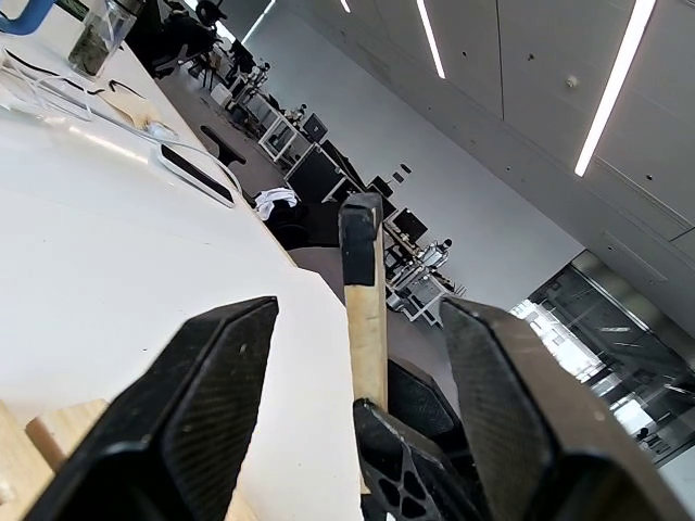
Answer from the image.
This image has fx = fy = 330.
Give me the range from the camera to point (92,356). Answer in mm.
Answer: ~248 millimeters
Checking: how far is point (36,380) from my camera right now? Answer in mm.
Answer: ~208 millimeters
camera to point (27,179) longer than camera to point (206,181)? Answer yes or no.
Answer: no
